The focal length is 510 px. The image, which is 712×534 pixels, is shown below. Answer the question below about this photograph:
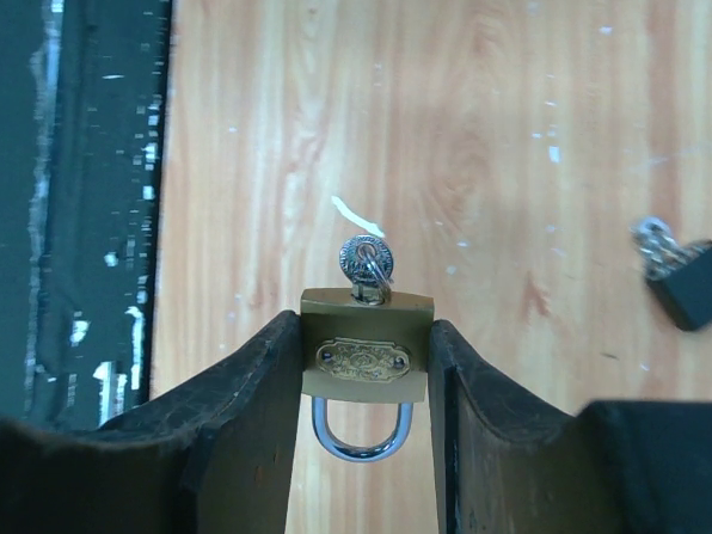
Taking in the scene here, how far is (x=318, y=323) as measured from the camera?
0.138 m

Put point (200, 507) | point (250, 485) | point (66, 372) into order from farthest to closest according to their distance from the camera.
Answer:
point (66, 372) > point (250, 485) > point (200, 507)

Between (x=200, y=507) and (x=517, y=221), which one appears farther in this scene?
(x=517, y=221)

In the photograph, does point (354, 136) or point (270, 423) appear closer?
point (270, 423)

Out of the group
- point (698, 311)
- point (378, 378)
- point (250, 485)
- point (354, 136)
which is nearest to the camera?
point (250, 485)

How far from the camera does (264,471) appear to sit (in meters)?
0.096

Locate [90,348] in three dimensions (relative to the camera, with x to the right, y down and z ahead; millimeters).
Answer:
(-148, 45, 294)

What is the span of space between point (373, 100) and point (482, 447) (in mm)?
245

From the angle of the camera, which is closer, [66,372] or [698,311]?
[698,311]

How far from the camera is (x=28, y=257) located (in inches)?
11.84

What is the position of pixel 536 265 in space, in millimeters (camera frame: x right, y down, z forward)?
(92, -1, 256)

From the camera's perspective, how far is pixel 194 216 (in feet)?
0.945

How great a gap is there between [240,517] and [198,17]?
0.288m

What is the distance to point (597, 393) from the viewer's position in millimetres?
247

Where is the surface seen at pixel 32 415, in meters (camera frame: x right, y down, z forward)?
(-0.180, 0.083, 0.296)

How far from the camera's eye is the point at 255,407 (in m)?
0.090

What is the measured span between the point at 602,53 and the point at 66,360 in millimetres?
334

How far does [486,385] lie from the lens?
9.1cm

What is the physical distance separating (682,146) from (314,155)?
18.9 centimetres

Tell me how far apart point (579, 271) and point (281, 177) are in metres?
0.164

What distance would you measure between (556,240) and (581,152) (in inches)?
1.86

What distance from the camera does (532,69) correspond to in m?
0.261

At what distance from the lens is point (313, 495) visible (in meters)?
0.269
